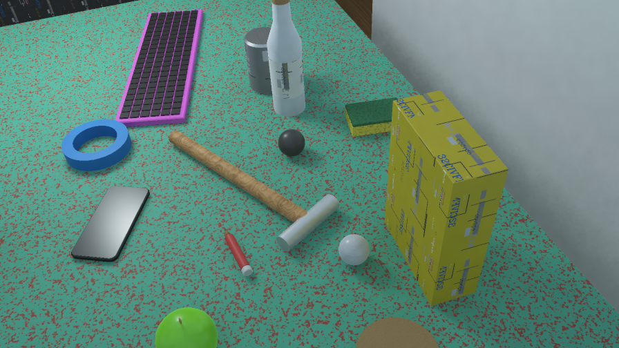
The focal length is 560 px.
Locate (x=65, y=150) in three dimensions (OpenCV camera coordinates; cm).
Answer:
(-41.9, -4.1, 95.5)

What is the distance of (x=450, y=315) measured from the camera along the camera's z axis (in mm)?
712

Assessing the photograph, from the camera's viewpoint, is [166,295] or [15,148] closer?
[166,295]

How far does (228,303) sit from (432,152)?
33.9cm

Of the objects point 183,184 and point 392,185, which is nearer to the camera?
point 392,185

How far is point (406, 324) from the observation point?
70.1 centimetres

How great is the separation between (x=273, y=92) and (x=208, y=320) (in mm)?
484

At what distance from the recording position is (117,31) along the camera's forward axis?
1.309 meters

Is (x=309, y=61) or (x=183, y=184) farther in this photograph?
(x=309, y=61)

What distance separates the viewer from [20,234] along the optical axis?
84.9 centimetres

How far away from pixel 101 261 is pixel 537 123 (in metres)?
0.833

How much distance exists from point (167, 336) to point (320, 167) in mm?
397

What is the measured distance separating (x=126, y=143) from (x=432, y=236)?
57.3cm

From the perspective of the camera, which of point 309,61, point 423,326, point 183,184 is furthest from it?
point 309,61

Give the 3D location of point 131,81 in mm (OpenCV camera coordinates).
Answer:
(-357, -187, 1118)

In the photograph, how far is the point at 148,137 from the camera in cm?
100.8

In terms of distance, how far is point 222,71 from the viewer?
1160 millimetres

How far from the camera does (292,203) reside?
837 mm

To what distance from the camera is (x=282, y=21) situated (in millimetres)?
921

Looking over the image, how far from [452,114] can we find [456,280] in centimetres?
21.0

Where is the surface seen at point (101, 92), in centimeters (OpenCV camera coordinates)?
(-41.9, -16.4, 112.2)

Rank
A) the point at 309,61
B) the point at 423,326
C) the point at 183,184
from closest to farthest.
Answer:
the point at 423,326, the point at 183,184, the point at 309,61

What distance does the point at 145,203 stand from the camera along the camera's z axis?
883mm
